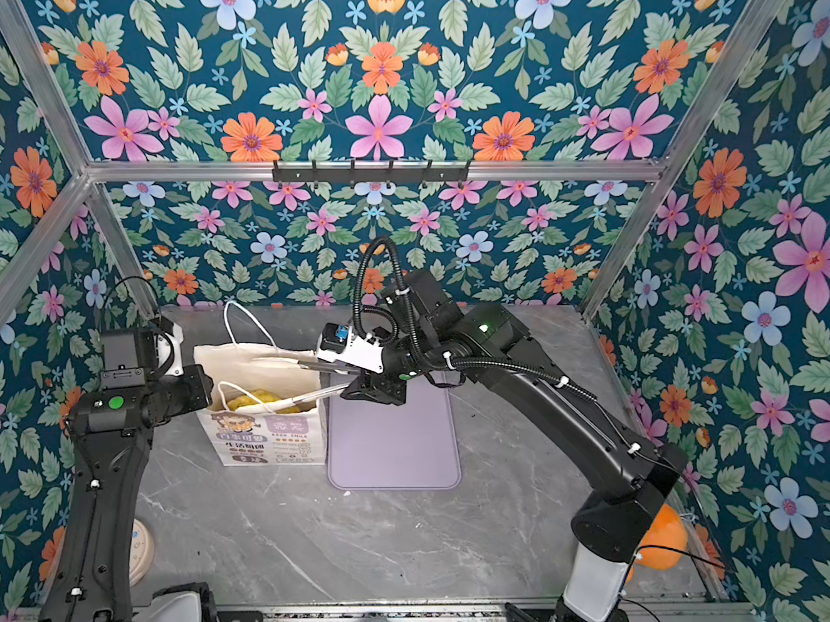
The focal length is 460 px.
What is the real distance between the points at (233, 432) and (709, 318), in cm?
91.5
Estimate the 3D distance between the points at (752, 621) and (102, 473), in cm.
104.4
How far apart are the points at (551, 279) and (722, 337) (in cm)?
42.3
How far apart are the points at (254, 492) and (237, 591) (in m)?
0.18
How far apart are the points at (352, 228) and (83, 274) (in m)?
0.60
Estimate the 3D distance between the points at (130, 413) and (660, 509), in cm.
53.9
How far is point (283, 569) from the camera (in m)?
0.83
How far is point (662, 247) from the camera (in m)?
0.99
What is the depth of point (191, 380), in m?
0.67
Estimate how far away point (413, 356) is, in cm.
58.7
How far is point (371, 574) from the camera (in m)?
0.82
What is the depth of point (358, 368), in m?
0.62
